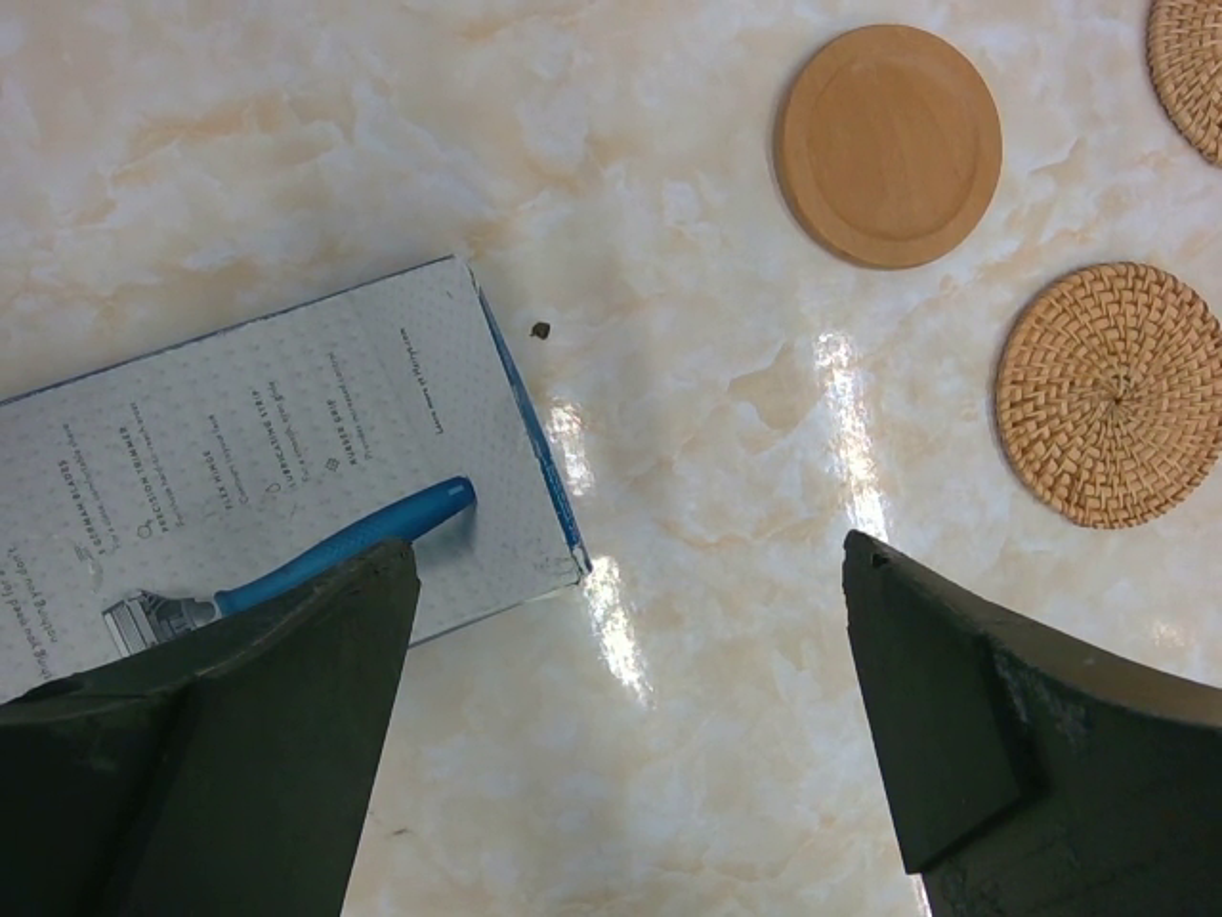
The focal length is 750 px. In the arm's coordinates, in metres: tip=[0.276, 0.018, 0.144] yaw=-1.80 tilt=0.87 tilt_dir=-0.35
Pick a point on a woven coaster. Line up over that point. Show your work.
Woven coaster: pixel (1112, 392)
Spot straight below the gripper: (582, 508)
Gap right in the image: about 0.216 m
Gap up in the image: about 0.044 m
Image right, in the arm's axes = (cos(yaw), sin(yaw)) = (cos(-1.80), sin(-1.80)) = (-0.227, -0.974)
Image up, in the arm's axes = (-sin(yaw), cos(yaw)) = (0.974, -0.227)
Move = gap right * image right + gap up * image up = 0.216 * (-0.227, -0.974) + 0.044 * (0.974, -0.227) = (-0.006, -0.220) m
New position = tip + move = (0.276, 0.018) + (-0.006, -0.220) = (0.270, -0.202) m
Distance to move = sqrt((-0.006)^2 + (-0.220)^2) = 0.220 m
Lined up before moving (within 0.02 m)? 0.220 >= 0.02, so no
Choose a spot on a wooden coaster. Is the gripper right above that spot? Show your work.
Wooden coaster: pixel (886, 142)
Spot straight below the gripper: (582, 508)
Gap right in the image: about 0.115 m
Gap up in the image: about 0.137 m
Image right, in the arm's axes = (cos(yaw), sin(yaw)) = (cos(-1.80), sin(-1.80)) = (-0.227, -0.974)
Image up, in the arm's axes = (-sin(yaw), cos(yaw)) = (0.974, -0.227)
Move = gap right * image right + gap up * image up = 0.115 * (-0.227, -0.974) + 0.137 * (0.974, -0.227) = (0.107, -0.143) m
New position = tip + move = (0.276, 0.018) + (0.107, -0.143) = (0.383, -0.125) m
Distance to move = sqrt(0.107^2 + (-0.143)^2) = 0.179 m
Lined up (within 0.02 m)? 0.179 >= 0.02, so no
